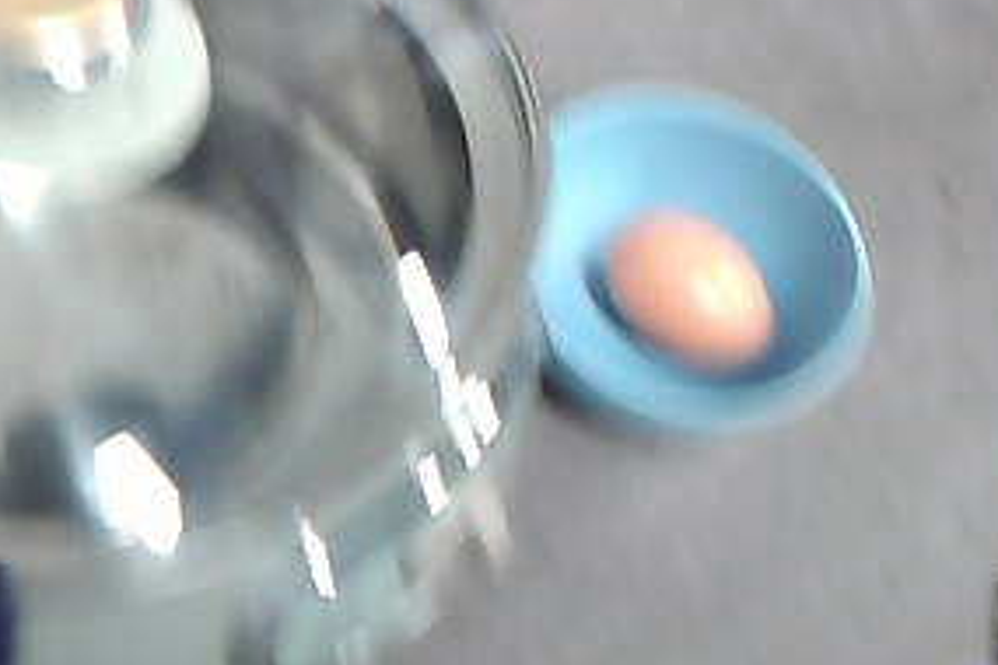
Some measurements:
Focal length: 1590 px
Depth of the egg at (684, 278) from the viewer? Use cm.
Looks like 50.7 cm.
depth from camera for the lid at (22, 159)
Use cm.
About 34.4 cm from the camera.
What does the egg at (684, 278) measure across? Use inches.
I'd say 2.4 in.
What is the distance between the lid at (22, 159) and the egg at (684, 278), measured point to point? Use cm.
That's roughly 23.1 cm.
